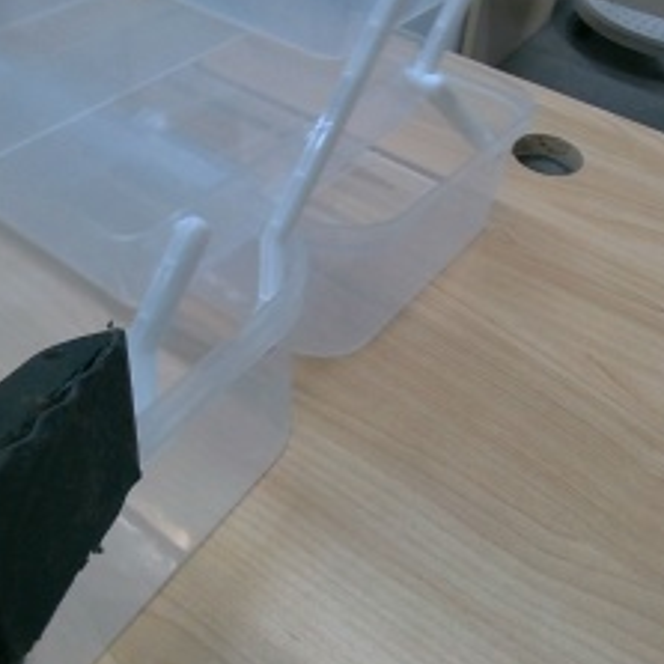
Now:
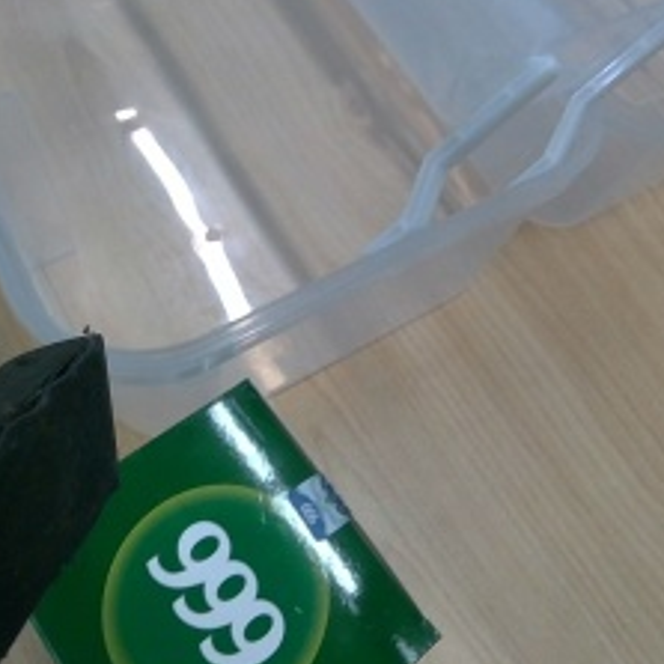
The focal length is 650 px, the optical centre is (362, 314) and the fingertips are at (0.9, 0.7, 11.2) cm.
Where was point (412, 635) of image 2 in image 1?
out of view
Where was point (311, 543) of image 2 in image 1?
out of view
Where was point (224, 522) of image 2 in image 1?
out of view
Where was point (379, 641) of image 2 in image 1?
out of view
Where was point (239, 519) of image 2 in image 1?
out of view
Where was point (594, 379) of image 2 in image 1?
[443, 481]
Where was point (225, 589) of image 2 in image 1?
out of view
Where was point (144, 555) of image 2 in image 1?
out of view
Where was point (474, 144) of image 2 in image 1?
[165, 317]
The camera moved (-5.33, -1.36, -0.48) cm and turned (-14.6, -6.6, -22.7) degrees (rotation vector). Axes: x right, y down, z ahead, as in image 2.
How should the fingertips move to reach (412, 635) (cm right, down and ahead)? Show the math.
In image 1: out of view, so can't triangulate
Depth by eye ≈ 16.1 cm
Right of the camera = (x - centre x) * depth / focal length = (412 - 362) * 16.1 / 650 = 1.2 cm
Down from the camera = (y - centre y) * depth / focal length = (635 - 314) * 16.1 / 650 = 8.0 cm
From the fingertips = (right, down, depth) - fingertips = (1.2, 8.0, 16.1) - (0.9, 0.7, 11.2) = (0.3, 7.3, 4.9) cm
Between the fingers? no
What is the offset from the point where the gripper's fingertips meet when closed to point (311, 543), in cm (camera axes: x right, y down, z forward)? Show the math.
In image 1: out of view, so can't triangulate
Depth by eye ≈ 16.5 cm
Right of the camera = (x - centre x) * depth / focal length = (311 - 362) * 16.5 / 650 = -1.3 cm
Down from the camera = (y - centre y) * depth / focal length = (543 - 314) * 16.5 / 650 = 5.8 cm
From the fingertips = (right, down, depth) - fingertips = (-1.3, 5.8, 16.5) - (0.9, 0.7, 11.2) = (-2.2, 5.1, 5.3) cm
Between the fingers? no
